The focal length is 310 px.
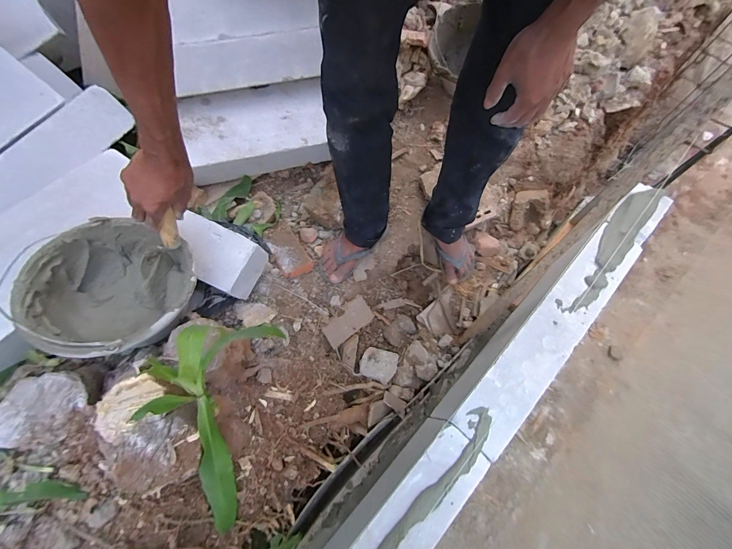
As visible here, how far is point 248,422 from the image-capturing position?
603mm

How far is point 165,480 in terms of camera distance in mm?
450

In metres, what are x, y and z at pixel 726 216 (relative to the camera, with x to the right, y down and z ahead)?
(1.906, -0.309, 1.633)

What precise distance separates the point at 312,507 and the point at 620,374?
1.455 m

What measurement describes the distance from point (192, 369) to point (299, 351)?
288mm

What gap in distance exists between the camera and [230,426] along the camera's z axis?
0.574 metres

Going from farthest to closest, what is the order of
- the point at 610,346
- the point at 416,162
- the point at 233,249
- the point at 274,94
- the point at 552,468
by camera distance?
1. the point at 610,346
2. the point at 552,468
3. the point at 416,162
4. the point at 274,94
5. the point at 233,249

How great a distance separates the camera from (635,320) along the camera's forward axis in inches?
59.64

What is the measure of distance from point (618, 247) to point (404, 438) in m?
0.650

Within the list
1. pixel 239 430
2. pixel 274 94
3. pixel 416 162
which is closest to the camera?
pixel 239 430

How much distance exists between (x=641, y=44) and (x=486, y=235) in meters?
0.877

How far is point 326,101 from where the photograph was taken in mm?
514

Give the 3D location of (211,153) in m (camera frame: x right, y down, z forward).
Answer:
(-0.381, -0.299, 0.767)

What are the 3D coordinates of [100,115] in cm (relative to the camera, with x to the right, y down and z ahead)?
(-56.7, -33.9, 66.3)

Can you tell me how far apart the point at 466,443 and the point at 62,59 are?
1.271 m

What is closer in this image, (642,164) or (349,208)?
(642,164)

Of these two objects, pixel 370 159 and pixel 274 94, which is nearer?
pixel 370 159

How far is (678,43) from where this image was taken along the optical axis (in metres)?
1.178

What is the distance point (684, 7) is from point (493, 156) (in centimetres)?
139.3

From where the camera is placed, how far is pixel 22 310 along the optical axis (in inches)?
18.78

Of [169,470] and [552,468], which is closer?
[169,470]

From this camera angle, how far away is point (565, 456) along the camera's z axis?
1.298m

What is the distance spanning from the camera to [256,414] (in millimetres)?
619
